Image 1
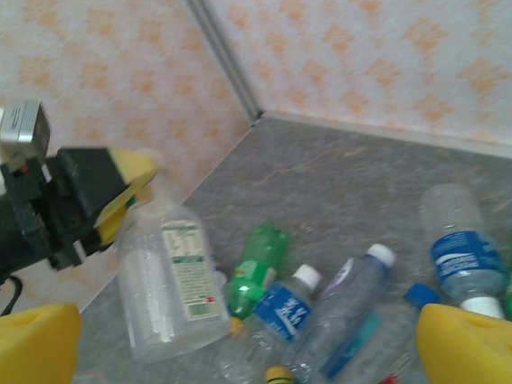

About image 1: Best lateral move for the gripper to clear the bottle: right.
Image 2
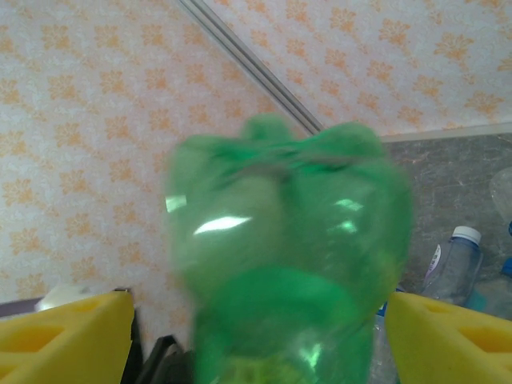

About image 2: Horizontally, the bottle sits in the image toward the right.
